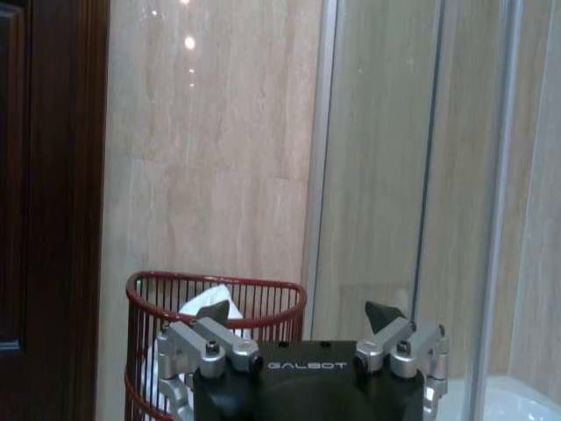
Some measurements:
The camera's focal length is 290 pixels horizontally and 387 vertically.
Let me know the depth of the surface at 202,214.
0.696 m
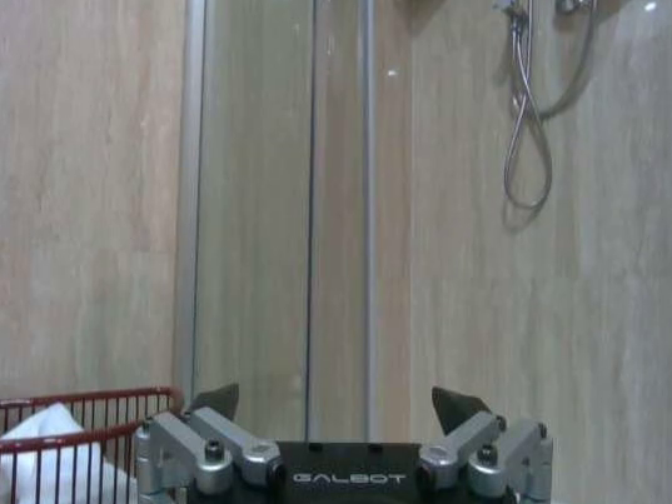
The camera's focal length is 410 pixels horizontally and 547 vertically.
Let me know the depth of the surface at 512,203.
1.199 m
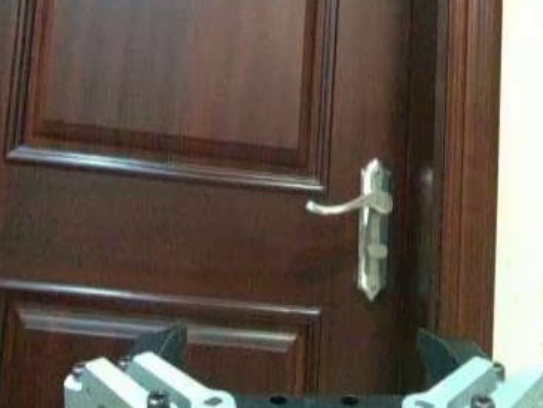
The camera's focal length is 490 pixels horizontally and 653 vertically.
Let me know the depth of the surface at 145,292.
0.669 m
